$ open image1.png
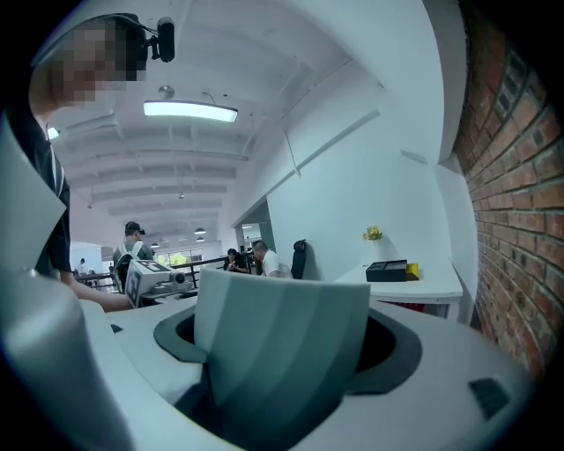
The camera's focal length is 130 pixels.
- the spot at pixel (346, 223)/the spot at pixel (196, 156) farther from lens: The spot at pixel (196, 156).
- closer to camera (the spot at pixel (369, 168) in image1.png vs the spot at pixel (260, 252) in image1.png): The spot at pixel (369, 168) in image1.png.
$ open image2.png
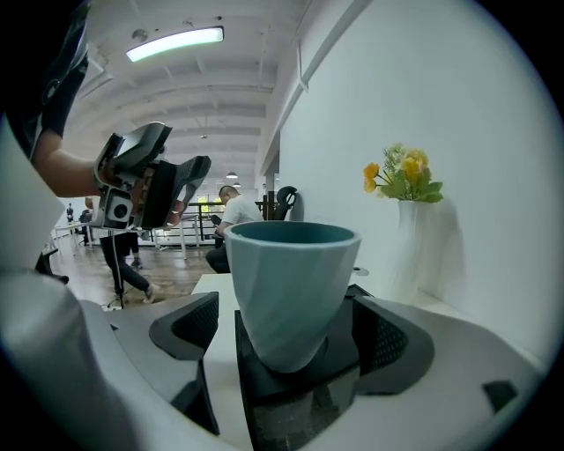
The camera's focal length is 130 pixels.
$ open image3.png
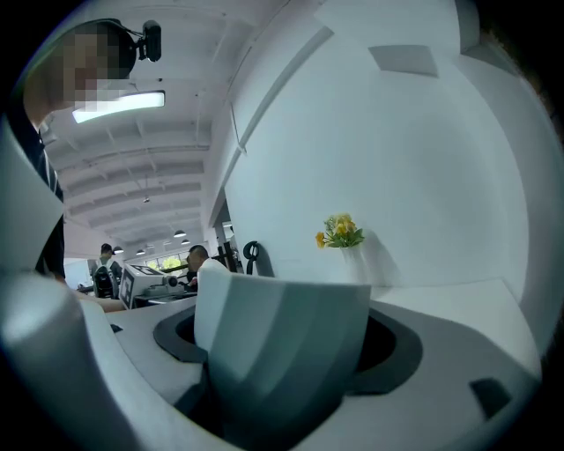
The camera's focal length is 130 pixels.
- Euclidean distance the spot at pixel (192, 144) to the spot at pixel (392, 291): 3.3 m.
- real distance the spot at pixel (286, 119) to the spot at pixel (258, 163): 0.5 m.
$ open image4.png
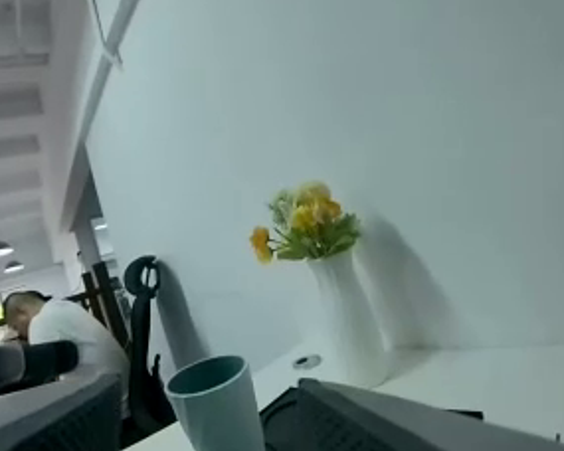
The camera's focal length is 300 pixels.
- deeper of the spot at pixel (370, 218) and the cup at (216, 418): The spot at pixel (370, 218).
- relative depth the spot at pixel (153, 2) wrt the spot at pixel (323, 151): 0.3 m.
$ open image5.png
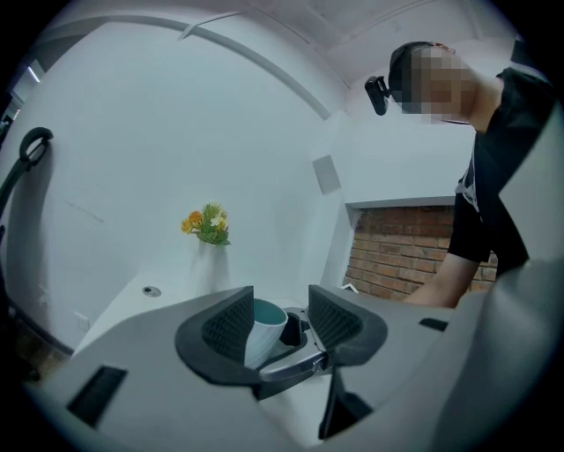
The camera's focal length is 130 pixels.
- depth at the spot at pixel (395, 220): 0.6 m.
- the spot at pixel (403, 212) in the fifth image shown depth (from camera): 0.6 m.
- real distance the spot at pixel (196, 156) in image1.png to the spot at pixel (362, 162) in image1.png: 3.2 m.
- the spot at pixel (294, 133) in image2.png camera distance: 1.3 m.
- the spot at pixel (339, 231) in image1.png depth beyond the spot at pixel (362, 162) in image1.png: 0.3 m.
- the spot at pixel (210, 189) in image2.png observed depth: 4.5 m.
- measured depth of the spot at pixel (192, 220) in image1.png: 4.5 m.
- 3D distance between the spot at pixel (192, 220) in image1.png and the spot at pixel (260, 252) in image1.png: 4.3 m.
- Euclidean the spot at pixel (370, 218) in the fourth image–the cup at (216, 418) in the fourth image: 0.4 m.
